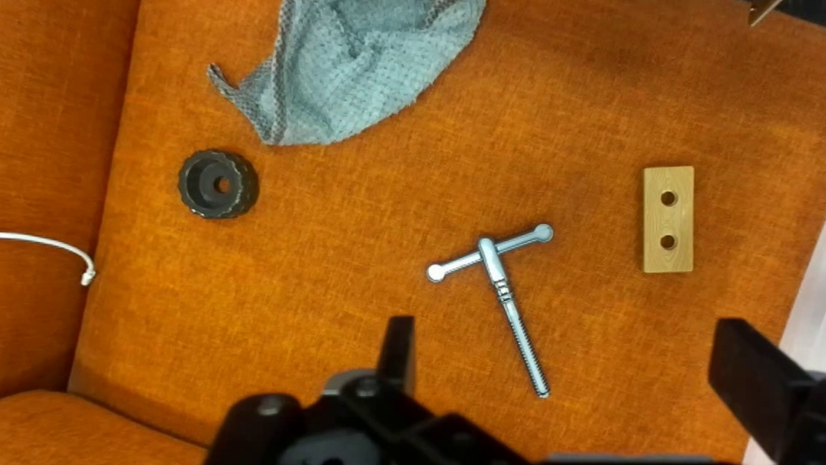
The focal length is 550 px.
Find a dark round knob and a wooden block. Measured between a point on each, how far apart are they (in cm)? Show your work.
Dark round knob: pixel (205, 181), depth ≈ 49.9 cm
Wooden block: pixel (668, 220), depth ≈ 45.4 cm
Offset in the image plane ≈ 40.9 cm
Depth offset = 49.9 - 45.4 = 4.5 cm
Total distance = sqrt(offset in the image plane^2 + depth offset^2) = sqrt(40.9^2 + 4.5^2) = 41.1 cm
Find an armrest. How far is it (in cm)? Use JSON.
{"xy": [48, 111], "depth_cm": 47.3}
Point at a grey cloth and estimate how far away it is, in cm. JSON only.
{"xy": [360, 75], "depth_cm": 45.6}
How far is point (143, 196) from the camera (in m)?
0.52
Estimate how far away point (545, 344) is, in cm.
49.1
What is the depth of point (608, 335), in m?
0.48
